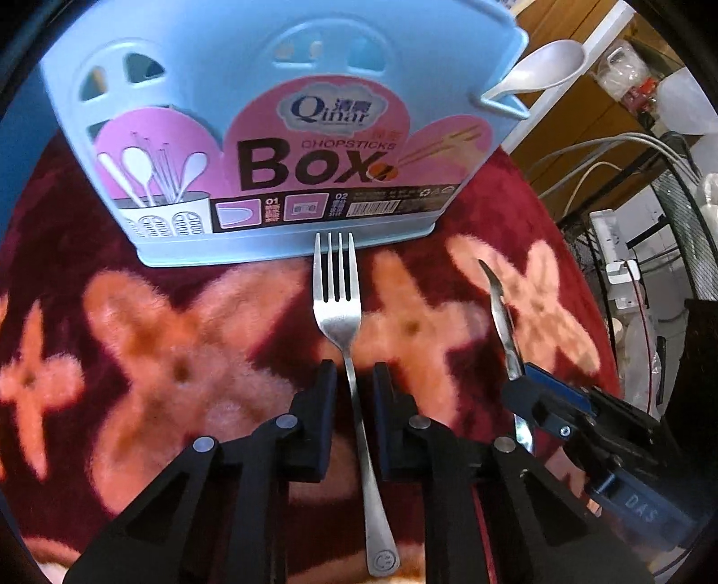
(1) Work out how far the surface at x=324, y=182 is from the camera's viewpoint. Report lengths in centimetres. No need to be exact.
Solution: 10
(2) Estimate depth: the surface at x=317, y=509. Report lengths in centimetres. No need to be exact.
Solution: 10
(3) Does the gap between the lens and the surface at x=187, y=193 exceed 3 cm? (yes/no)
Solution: Yes.
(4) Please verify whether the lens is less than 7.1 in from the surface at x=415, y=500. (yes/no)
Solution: Yes.
